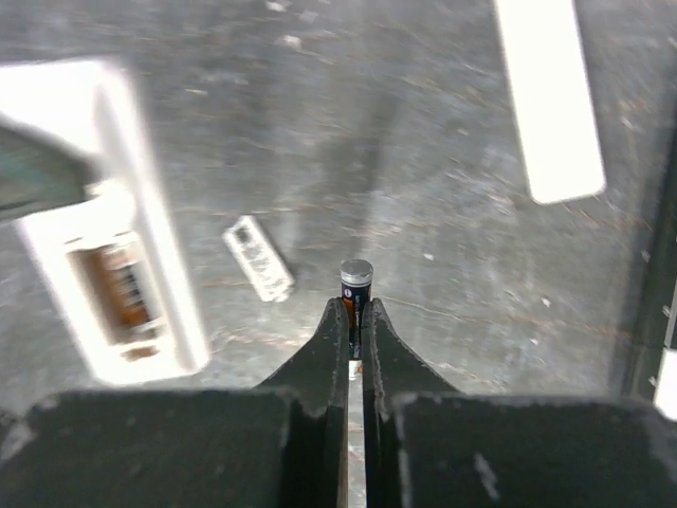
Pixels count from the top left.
Estimate the camera's range to point (90,432). I need it in inches.
1.3 inches
Which would the camera see as farther away: point (162,19) or point (634,38)?
Point (162,19)
From the viewpoint of this shot, is point (219,324) under 9.2 inches away?
No
which is nearer, point (517,21) or point (323,121)
Point (517,21)
I'm checking: point (592,369) further than 6 inches from the camera?
Yes
What distance separates point (162,19) from point (592,369)? I need it in inches.
13.9 inches
